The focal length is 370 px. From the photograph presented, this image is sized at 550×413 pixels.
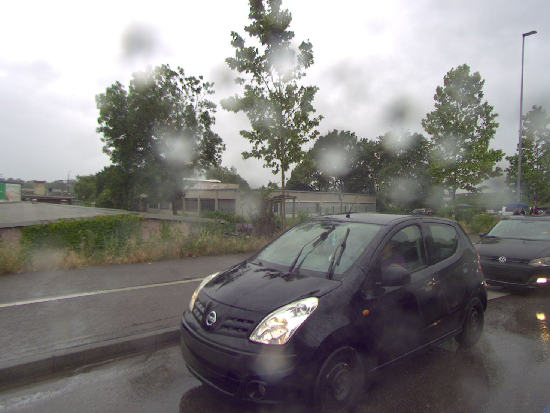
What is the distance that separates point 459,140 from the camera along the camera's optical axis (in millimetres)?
21868

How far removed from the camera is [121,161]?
1241 inches

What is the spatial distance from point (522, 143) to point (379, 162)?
43753mm

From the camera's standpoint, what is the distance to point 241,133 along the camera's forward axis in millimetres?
13150

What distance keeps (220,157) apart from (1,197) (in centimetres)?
2926

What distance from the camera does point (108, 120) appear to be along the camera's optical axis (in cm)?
3036

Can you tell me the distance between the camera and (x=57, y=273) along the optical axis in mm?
6666

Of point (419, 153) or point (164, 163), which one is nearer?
point (164, 163)

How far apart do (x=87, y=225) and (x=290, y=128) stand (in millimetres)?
11295

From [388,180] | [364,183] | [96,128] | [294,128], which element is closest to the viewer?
[294,128]

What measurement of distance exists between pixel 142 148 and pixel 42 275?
91.9 ft

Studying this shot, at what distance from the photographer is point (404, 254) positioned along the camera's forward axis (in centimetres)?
455

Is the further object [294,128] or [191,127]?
[191,127]

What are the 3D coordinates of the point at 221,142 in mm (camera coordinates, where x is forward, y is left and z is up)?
(38360, 5558, 6360)

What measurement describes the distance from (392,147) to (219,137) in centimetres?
3819

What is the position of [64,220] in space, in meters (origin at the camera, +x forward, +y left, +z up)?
(17.36, 9.86, -0.63)

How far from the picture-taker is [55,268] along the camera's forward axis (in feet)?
22.7

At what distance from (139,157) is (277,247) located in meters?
31.2

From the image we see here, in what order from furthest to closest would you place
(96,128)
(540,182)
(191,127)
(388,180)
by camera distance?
(388,180), (191,127), (96,128), (540,182)

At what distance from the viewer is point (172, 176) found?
1374 inches

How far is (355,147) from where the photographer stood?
72020 mm

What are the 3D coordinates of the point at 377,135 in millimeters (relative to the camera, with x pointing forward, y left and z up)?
(66754, -18371, 12201)

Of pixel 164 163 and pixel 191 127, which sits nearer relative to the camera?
pixel 164 163
